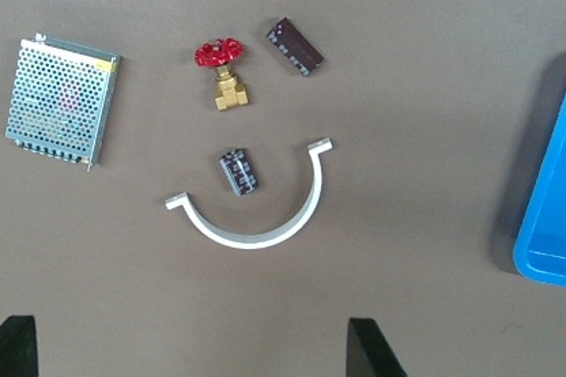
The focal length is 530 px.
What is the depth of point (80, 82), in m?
0.563
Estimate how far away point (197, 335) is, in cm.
65.9
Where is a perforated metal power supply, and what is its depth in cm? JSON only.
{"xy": [64, 79], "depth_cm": 56.4}
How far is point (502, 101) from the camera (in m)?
0.585
